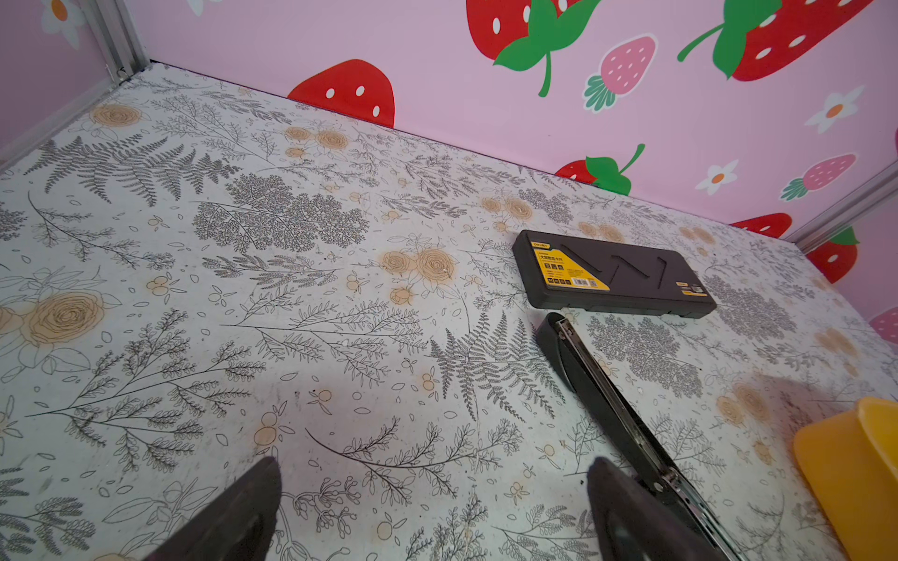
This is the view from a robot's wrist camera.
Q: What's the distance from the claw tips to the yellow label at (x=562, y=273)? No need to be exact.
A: Approximately 286 mm.
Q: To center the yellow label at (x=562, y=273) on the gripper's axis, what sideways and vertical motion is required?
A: 139 mm right, 45 mm down.
